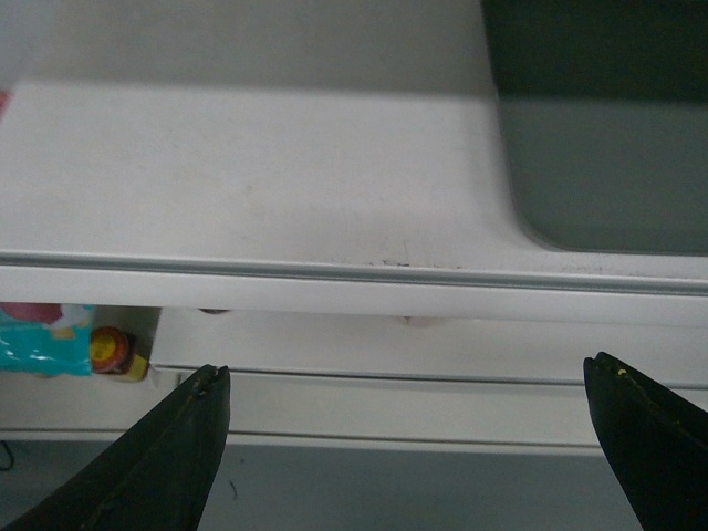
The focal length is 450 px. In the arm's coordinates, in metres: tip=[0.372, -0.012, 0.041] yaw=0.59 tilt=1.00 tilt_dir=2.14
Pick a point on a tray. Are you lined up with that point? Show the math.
Tray: pixel (607, 132)
Where the gripper would land if it went straight down: (381, 439)
Error right in the picture ≈ 0.150 m
Error up in the picture ≈ 0.181 m
Picture right, in the arm's axes = (cos(yaw), sin(yaw)) = (cos(0.59), sin(0.59)) = (0.831, 0.556)
Picture up, in the arm's axes = (-sin(yaw), cos(yaw)) = (-0.556, 0.831)
Move = error right × picture right + error up × picture up = 0.150 × (0.831, 0.556) + 0.181 × (-0.556, 0.831) = (0.024, 0.234) m
Target = tip + move = (0.372, -0.012) + (0.024, 0.234) = (0.396, 0.222) m
Length of the move = √(0.024² + 0.234²) = 0.235 m
Lined up (within 0.02 m)? 0.235 ≥ 0.02, so no
